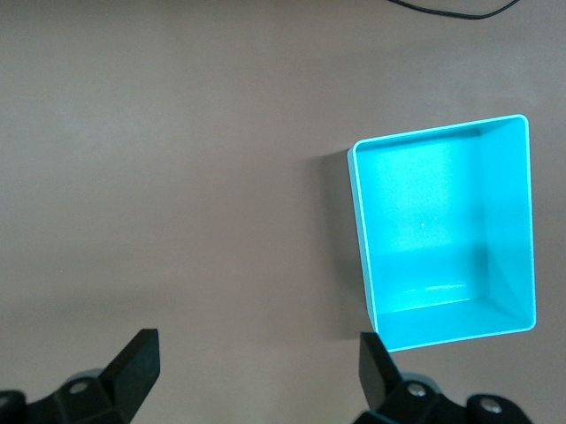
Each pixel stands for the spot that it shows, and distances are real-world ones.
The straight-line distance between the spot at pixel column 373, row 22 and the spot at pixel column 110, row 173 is 49.3 centimetres.
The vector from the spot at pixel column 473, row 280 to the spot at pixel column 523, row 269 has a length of 9.8 centimetres.
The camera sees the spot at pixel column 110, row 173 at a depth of 56.9 centimetres.
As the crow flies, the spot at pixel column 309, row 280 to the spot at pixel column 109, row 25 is 52.8 centimetres.
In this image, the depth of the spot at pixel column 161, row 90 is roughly 54.8 centimetres.
